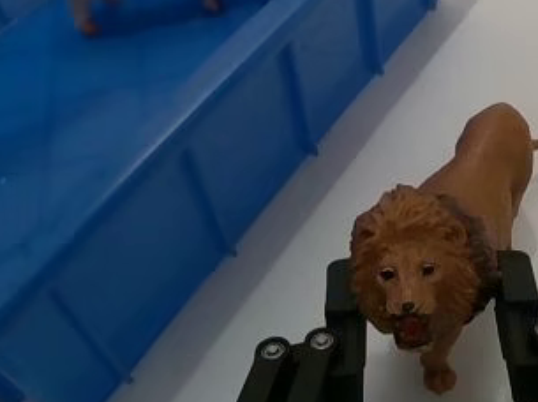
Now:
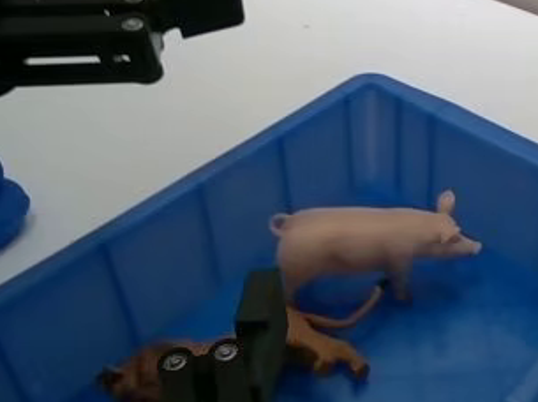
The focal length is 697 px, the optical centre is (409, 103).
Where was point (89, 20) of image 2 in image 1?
moved
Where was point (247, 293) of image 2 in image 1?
on the gripper
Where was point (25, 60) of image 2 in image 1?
out of view
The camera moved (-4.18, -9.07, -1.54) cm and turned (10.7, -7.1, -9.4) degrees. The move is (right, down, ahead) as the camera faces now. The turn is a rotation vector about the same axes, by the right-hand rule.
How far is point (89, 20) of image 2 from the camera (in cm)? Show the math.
Match in image 1: it moved, so can't triangulate
Estimated depth: about 17.0 cm
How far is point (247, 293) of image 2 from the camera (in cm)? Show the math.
Match in image 1: it moves with the camera, so can't triangulate
Estimated depth: about 16.5 cm
